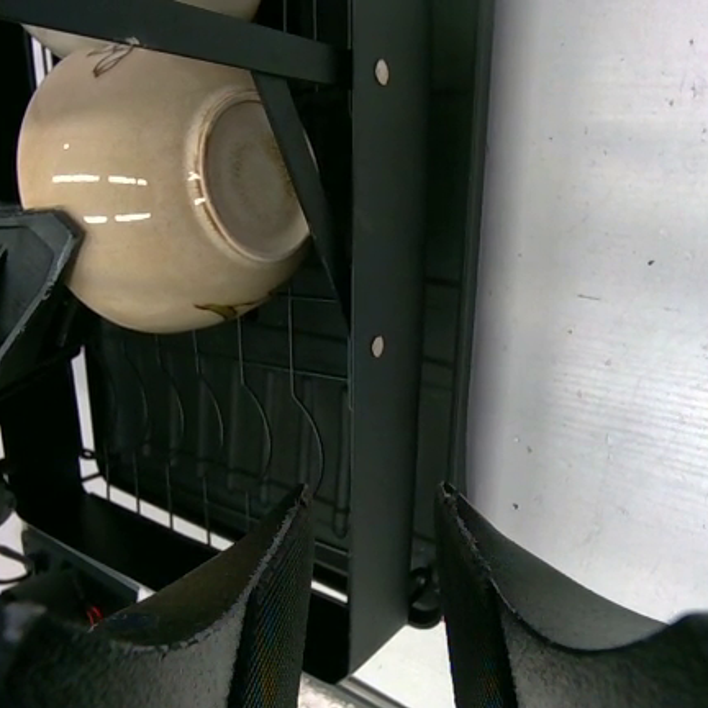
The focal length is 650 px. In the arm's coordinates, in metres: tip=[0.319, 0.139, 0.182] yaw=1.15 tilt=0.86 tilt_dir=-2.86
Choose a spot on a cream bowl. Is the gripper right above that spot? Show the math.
Cream bowl: at (151, 146)
Spot straight below the gripper: (612, 362)
Gap right in the image ≈ -0.116 m
Gap up in the image ≈ 0.084 m
Image right, in the arm's axes = (cos(yaw), sin(yaw)) = (cos(1.15), sin(1.15)) = (0.408, 0.913)
Image up, in the arm's axes = (-sin(yaw), cos(yaw)) = (-0.913, 0.408)
Move = gap right × image right + gap up × image up = -0.116 × (0.408, 0.913) + 0.084 × (-0.913, 0.408) = (-0.124, -0.072) m
New position = tip + move = (0.319, 0.139) + (-0.124, -0.072) = (0.195, 0.067) m
Distance to move = √((-0.124)² + (-0.072)²) = 0.143 m
Lined up (within 0.02 m)? 0.143 ≥ 0.02, so no
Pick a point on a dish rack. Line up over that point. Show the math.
Dish rack: at (330, 392)
Spot straight below the gripper: (612, 362)
Gap right in the image ≈ -0.142 m
Gap up in the image ≈ -0.030 m
Image right, in the arm's axes = (cos(yaw), sin(yaw)) = (cos(1.15), sin(1.15)) = (0.408, 0.913)
Image up, in the arm's axes = (-sin(yaw), cos(yaw)) = (-0.913, 0.408)
Move = gap right × image right + gap up × image up = -0.142 × (0.408, 0.913) + (-0.030) × (-0.913, 0.408) = (-0.031, -0.142) m
New position = tip + move = (0.319, 0.139) + (-0.031, -0.142) = (0.288, -0.003) m
Distance to move = √((-0.031)² + (-0.142)²) = 0.145 m
Lined up already (within 0.02 m)? 0.145 ≥ 0.02, so no
